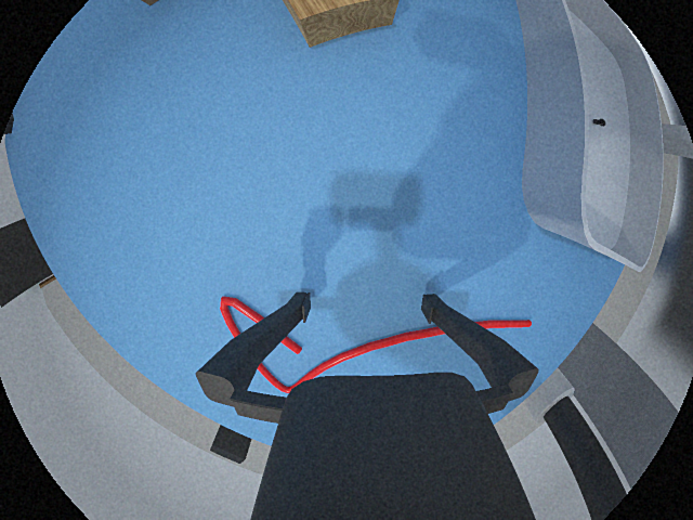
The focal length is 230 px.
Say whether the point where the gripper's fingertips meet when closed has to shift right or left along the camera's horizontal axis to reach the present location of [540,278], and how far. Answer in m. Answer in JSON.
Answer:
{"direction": "right", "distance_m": 0.154}

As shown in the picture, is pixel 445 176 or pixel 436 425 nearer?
pixel 436 425

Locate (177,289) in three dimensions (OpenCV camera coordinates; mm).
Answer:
(-142, 25, 153)

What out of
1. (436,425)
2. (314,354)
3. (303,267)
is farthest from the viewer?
(314,354)

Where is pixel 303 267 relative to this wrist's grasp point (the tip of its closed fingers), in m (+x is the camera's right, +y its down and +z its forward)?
(-0.040, -0.022, 0.001)

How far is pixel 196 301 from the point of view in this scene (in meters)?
0.156

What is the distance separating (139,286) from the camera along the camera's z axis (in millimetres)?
154

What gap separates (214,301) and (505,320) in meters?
0.238

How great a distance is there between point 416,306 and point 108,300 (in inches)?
13.31

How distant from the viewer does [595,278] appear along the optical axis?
0.145 metres

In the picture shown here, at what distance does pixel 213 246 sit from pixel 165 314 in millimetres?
103

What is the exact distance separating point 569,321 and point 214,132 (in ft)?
1.225

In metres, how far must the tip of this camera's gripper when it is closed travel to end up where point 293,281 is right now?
0.050

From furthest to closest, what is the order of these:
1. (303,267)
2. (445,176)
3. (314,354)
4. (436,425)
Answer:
1. (314,354)
2. (303,267)
3. (445,176)
4. (436,425)

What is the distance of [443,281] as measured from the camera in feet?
0.479

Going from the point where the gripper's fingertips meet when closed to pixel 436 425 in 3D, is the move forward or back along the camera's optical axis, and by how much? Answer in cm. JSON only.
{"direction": "back", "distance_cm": 10.8}

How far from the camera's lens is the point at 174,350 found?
0.180 m

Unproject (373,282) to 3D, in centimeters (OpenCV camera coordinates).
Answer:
(1.7, 1.4, 14.7)

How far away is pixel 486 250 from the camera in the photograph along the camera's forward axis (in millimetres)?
138

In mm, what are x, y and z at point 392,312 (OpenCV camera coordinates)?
(32, 37, 155)

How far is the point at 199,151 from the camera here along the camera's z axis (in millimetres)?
116

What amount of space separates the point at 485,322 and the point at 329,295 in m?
0.125

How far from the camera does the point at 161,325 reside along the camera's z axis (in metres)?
0.168

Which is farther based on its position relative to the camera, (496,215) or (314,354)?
(314,354)

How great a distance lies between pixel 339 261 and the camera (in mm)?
142

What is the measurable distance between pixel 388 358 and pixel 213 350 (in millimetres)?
156
